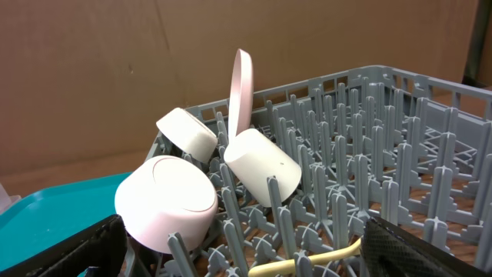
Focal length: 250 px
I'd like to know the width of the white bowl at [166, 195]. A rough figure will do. Side to side, the width of the white bowl at [166, 195] is about 4 in.
